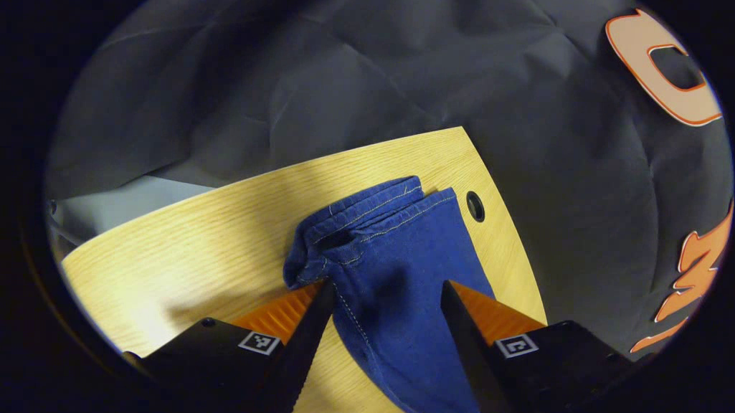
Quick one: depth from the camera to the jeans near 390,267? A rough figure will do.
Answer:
19 centimeters.
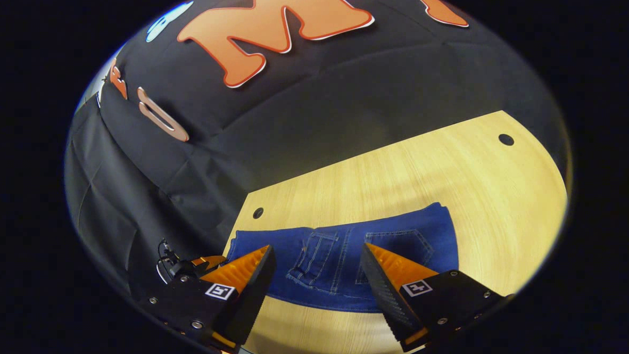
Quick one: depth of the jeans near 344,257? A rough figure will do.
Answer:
26 centimeters.
